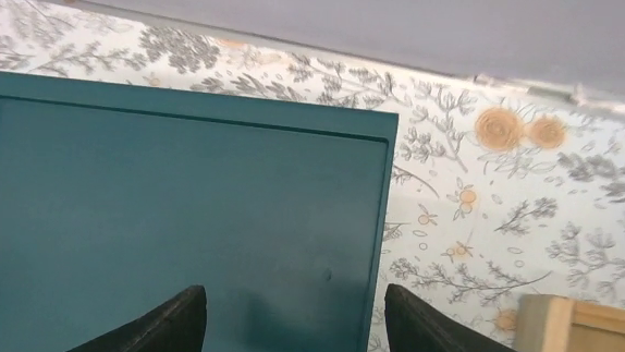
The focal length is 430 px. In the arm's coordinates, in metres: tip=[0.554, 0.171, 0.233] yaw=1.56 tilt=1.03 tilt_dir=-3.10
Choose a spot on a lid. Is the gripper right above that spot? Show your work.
Lid: at (168, 235)
Where the gripper would land: (308, 299)
Error right in the picture ≈ -0.071 m
Error up in the picture ≈ 0.031 m
Picture right, in the arm's axes = (cos(yaw), sin(yaw)) = (cos(1.56), sin(1.56)) = (0.011, 1.000)
Picture up, in the arm's axes = (-sin(yaw), cos(yaw)) = (-1.000, 0.011)
Move = error right × picture right + error up × picture up = -0.071 × (0.011, 1.000) + 0.031 × (-1.000, 0.011) = (-0.032, -0.071) m
Goal = tip + move = (0.554, 0.171) + (-0.032, -0.071) = (0.522, 0.100) m
Length of the move = √((-0.032)² + (-0.071)²) = 0.078 m
Lined up (within 0.02 m)? 0.078 ≥ 0.02, so no
